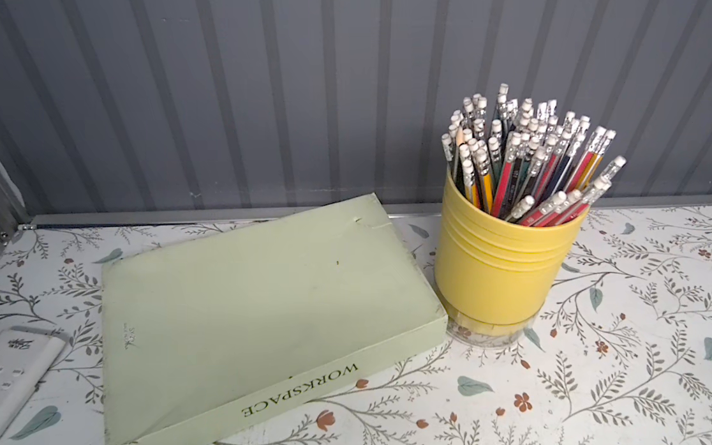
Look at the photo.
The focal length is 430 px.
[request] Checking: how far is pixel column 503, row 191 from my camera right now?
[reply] 314 millimeters
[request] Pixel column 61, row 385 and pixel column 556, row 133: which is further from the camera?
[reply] Pixel column 61, row 385
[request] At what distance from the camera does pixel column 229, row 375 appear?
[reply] 346 millimeters
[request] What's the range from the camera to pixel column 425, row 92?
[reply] 485 millimeters
